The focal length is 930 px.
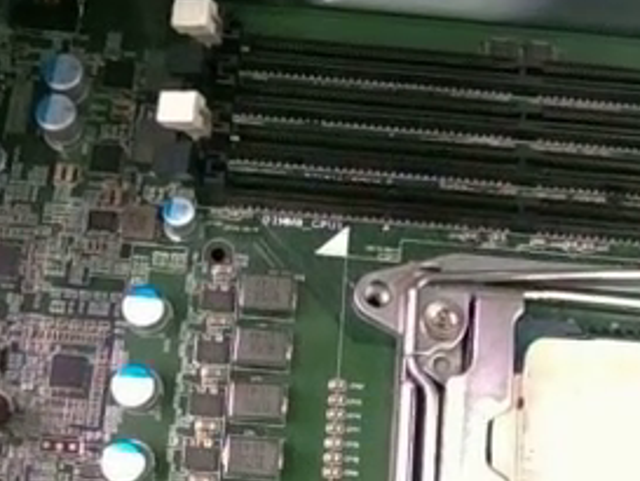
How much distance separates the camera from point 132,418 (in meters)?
0.179

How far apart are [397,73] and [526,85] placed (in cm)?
2.8

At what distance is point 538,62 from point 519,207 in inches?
1.32

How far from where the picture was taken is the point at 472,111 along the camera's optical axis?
0.196 metres

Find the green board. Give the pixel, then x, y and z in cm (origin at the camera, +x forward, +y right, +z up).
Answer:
[59, 346], at (18.2, -5.1, -2.1)

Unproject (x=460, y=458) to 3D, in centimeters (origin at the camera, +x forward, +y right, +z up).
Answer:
(17.4, 2.6, -4.1)

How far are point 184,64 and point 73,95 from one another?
28 mm

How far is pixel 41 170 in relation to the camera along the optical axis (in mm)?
192

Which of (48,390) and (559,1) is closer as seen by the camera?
(48,390)

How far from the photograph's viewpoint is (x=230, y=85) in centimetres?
18.7

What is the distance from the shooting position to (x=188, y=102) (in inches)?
6.95

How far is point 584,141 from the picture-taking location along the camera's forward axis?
0.197 m

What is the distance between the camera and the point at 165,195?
0.191m

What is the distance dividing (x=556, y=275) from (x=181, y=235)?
7.5 centimetres

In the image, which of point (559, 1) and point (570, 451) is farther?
point (559, 1)

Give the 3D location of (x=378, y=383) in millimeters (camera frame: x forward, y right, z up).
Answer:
(183, 11, -28)

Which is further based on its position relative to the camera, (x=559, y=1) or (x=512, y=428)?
(x=559, y=1)

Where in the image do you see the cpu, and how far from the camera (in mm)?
[622, 451], 174 mm

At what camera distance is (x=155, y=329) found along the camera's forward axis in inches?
7.07
